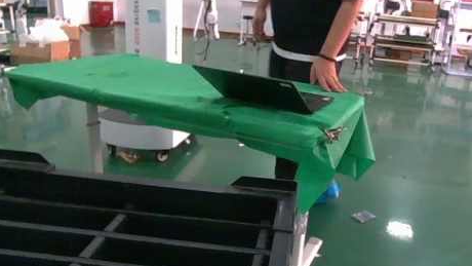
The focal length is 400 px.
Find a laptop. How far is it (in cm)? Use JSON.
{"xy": [256, 89], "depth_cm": 115.1}
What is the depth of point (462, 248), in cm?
186.0
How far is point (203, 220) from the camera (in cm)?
38.7
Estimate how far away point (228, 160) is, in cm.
254.6
